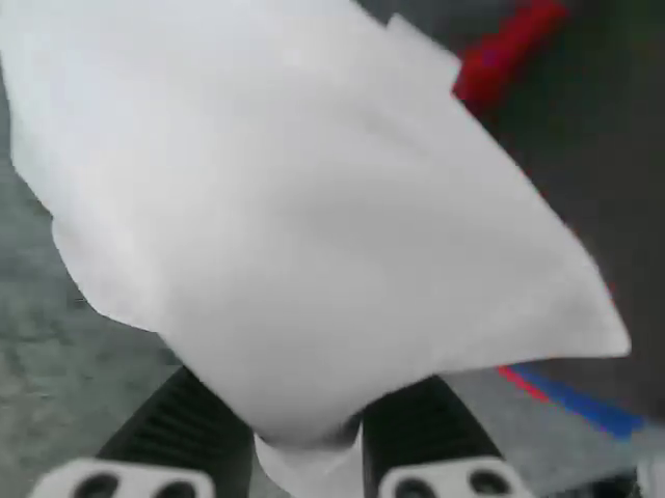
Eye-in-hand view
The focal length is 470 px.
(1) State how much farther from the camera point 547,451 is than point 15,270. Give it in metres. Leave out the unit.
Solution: 0.055
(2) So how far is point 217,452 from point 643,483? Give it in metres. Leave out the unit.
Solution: 0.327
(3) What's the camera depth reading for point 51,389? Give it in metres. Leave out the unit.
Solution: 0.256
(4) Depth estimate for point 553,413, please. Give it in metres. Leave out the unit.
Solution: 0.288
